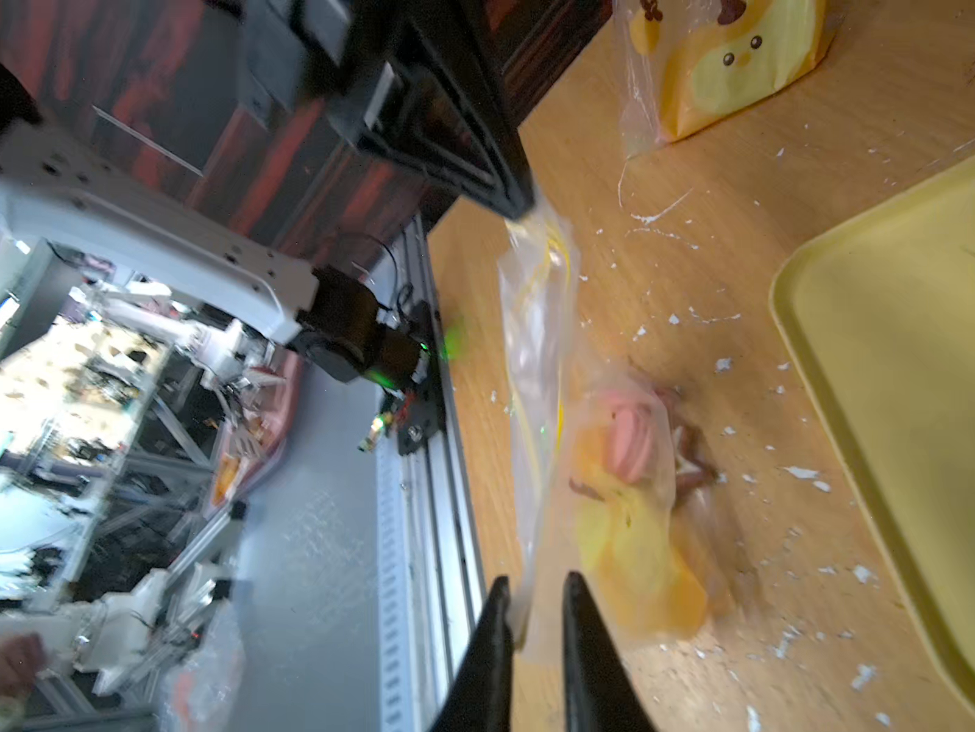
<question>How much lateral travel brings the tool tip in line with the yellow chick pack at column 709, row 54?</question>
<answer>13.4 cm to the right.</answer>
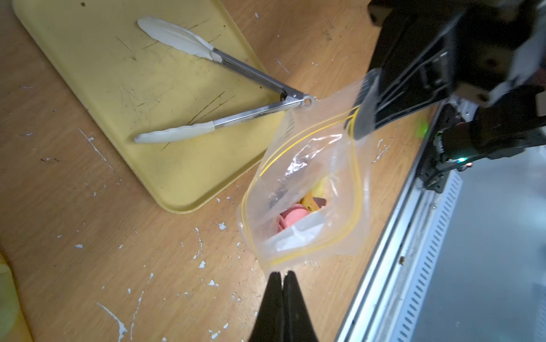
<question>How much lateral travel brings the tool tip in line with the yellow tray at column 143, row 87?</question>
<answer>17.8 cm to the left.</answer>
